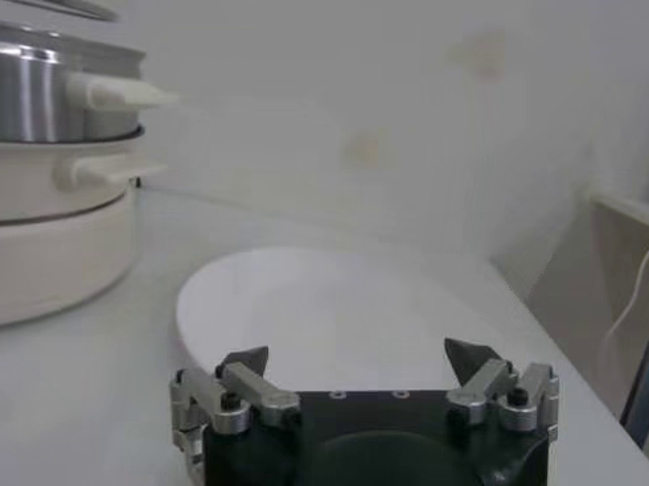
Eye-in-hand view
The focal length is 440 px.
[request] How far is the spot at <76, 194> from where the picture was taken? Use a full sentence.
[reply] Judging by eye, the spot at <76, 194> is 35.0cm from the camera.
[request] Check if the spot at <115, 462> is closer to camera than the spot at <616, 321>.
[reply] yes
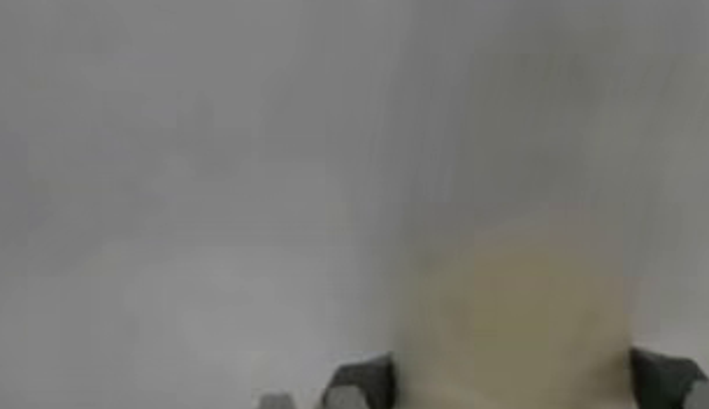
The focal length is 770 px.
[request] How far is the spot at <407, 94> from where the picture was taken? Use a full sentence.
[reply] Judging by eye, the spot at <407, 94> is 22.3cm from the camera.
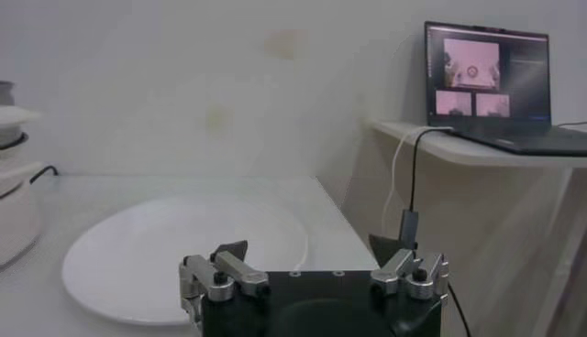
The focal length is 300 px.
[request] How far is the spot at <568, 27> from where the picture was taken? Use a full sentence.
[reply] Judging by eye, the spot at <568, 27> is 82.8cm from the camera.
